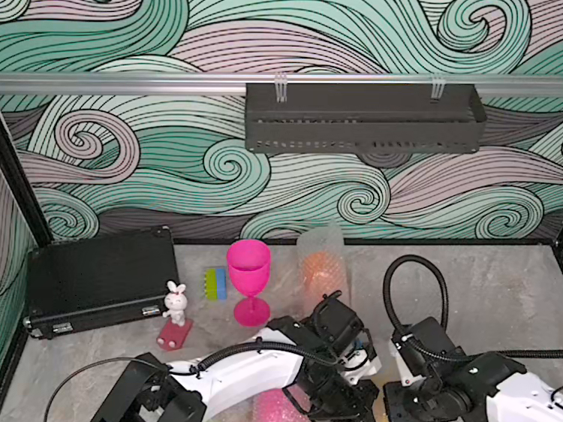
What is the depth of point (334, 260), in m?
1.088
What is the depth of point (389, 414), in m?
0.768
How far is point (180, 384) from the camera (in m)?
0.536
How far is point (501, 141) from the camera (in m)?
1.077
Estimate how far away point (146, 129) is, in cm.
106.4
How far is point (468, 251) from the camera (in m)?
1.232
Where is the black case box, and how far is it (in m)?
(129, 275), 1.177 m
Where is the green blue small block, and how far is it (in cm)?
(214, 281), 114.5 cm
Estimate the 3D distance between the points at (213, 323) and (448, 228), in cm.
58.3
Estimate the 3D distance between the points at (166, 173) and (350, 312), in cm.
59.4
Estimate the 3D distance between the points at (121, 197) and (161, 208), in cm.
9.9
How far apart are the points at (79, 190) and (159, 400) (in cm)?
75.3
